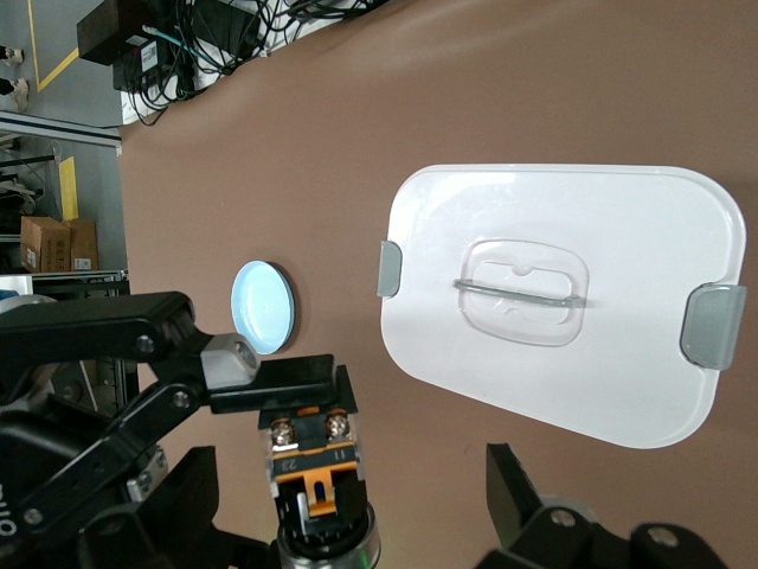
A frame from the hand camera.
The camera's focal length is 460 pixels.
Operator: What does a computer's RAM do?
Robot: Holds data temporarily while in use
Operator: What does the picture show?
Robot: A black robot gripper is near a small black and orange part over a brown surface, with a white lidded container and a light blue round object nearby.
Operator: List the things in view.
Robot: I can see a black gripper, a black and orange part, a white lidded container, a light blue round object, tangled cables and cardboard boxes.
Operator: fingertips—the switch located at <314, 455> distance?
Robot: 4.1 centimeters
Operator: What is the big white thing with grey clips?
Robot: It is a container lid with a handle in the middle.
